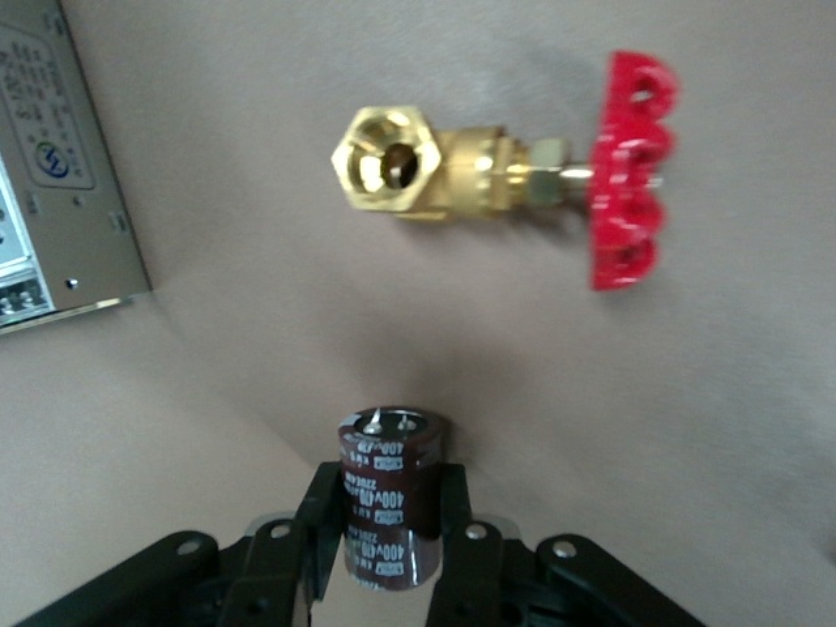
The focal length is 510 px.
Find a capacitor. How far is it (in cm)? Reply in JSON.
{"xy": [389, 444], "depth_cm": 13.6}
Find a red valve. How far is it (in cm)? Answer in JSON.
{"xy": [631, 144], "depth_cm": 9.5}
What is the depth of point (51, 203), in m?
0.148
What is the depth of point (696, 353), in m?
0.143
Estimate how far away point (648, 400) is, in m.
0.149
